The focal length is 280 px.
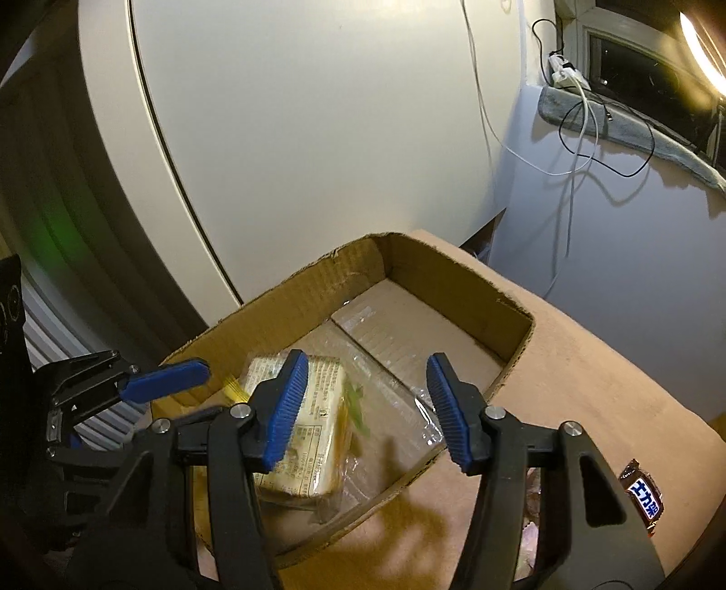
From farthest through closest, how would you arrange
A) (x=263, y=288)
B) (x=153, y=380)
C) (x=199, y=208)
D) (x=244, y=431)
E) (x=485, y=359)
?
(x=263, y=288)
(x=485, y=359)
(x=199, y=208)
(x=153, y=380)
(x=244, y=431)

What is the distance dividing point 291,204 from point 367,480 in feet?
0.783

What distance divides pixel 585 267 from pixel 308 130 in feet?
2.144

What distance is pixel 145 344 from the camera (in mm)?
308

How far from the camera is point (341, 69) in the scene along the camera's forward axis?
0.648ft

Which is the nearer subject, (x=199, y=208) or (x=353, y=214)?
(x=199, y=208)

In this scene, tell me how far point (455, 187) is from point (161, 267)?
1.371ft

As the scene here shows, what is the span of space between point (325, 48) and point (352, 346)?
0.880ft

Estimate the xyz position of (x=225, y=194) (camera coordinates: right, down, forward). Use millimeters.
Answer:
(-110, -74, 197)

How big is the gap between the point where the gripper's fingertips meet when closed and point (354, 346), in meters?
0.114

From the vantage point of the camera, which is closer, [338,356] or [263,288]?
[338,356]

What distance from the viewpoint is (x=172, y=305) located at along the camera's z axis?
30.7cm

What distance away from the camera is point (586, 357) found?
195 millimetres

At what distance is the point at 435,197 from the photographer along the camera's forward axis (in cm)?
39.6

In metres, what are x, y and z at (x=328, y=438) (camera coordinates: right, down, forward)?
(-0.020, 0.093, 0.153)

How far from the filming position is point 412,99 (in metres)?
0.268

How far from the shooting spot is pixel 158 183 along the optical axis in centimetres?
14.8

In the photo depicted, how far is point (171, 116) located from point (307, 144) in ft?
0.403

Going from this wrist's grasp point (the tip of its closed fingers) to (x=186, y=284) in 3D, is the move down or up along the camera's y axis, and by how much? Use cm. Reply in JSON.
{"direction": "up", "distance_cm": 3.8}

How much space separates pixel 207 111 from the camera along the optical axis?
150 mm

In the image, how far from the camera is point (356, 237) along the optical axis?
32.8 cm

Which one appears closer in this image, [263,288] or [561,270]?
[263,288]

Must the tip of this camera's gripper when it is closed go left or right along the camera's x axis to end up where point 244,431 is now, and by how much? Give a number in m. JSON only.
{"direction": "left", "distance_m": 0.035}

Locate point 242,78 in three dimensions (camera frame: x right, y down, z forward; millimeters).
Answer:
(-89, -156, 152)

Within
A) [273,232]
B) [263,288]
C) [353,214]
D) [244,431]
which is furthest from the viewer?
[353,214]

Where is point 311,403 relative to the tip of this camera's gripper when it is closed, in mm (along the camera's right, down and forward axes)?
(-34, 39, 38)

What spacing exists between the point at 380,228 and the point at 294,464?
11.18 inches
